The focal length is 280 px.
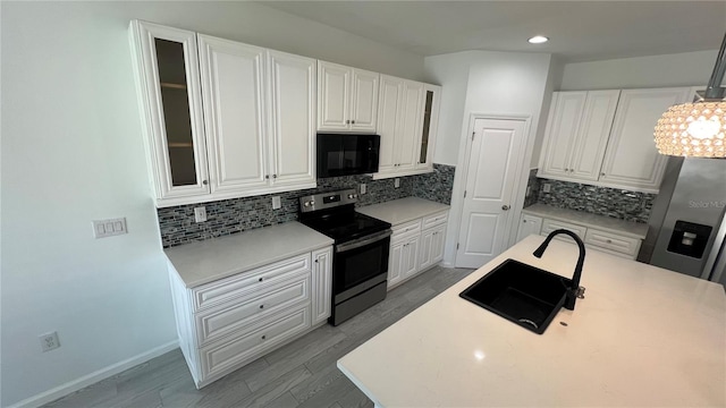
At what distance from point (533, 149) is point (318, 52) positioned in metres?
2.60

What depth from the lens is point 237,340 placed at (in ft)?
6.58

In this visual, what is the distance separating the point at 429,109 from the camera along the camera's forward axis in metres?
3.45

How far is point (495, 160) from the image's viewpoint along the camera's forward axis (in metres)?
3.39

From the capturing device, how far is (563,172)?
3398 mm

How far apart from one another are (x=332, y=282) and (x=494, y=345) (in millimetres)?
1535

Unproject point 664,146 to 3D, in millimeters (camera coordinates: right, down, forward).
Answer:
(1172, -223, 1101)

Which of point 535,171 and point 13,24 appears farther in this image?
point 535,171

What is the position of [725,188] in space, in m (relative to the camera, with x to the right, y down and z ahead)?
(2.81, -0.12, 2.19)

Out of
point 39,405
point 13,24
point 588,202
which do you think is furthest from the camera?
point 588,202

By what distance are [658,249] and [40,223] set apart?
15.0 ft

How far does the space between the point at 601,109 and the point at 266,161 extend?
3.51 metres

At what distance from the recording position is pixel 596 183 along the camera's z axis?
319 cm

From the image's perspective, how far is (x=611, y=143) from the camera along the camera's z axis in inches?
120

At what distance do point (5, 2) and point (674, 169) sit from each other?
4.91 m

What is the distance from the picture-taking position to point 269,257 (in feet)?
6.61

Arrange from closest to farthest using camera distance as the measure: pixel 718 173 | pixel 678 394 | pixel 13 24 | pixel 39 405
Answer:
1. pixel 678 394
2. pixel 13 24
3. pixel 39 405
4. pixel 718 173

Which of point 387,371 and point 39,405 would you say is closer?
point 387,371

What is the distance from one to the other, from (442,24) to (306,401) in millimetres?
3067

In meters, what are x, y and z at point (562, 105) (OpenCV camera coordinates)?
(2.32, -1.15, 3.30)

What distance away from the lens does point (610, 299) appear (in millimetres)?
1573

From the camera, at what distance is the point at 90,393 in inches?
74.5

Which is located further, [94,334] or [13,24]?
[94,334]
